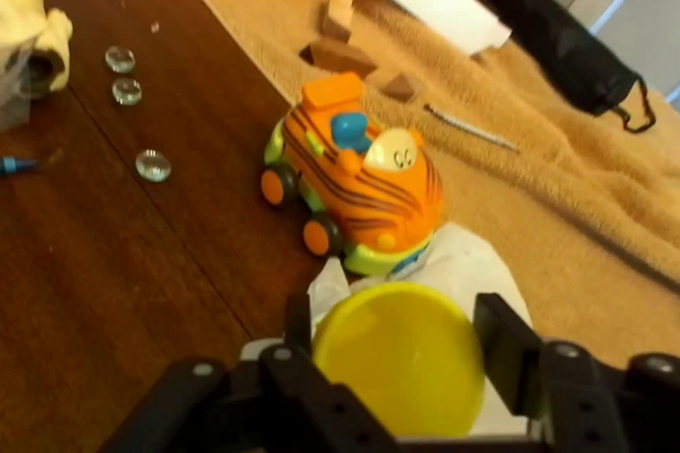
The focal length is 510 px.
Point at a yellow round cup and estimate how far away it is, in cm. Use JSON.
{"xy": [404, 371], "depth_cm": 16.2}
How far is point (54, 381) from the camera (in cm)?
22.1
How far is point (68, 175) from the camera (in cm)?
28.9
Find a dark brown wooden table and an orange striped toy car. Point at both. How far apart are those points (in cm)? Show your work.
Dark brown wooden table: at (130, 300), depth ≈ 25.6 cm
Orange striped toy car: at (364, 189), depth ≈ 28.9 cm
Difference in the image plane ≈ 13.5 cm
Depth difference = 28.9 - 25.6 = 3.3 cm
Straight-line distance = √(difference in the image plane² + depth difference²) = √(13.5² + 3.3²) = 13.9 cm
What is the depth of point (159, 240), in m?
0.284
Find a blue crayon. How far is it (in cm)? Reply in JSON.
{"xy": [1, 166], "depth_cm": 26.8}
